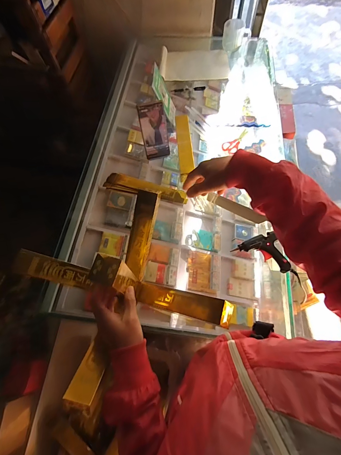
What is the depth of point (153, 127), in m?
0.672
